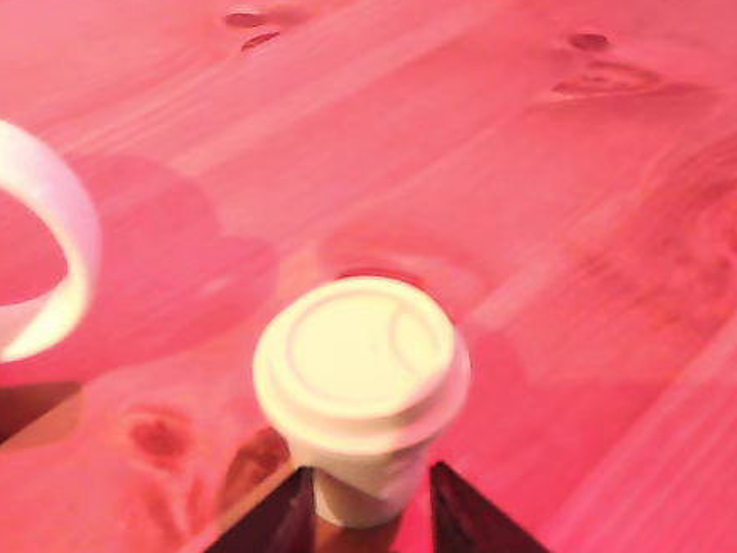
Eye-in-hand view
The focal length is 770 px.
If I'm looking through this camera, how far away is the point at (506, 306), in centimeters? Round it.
19 centimeters.
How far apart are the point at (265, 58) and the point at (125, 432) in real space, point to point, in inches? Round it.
roughly 6 inches
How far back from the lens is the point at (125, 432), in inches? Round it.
Around 6 inches.
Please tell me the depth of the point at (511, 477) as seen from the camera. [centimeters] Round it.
About 16 centimeters.
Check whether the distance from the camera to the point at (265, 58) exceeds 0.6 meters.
No
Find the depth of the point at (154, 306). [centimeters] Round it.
That's 19 centimeters.
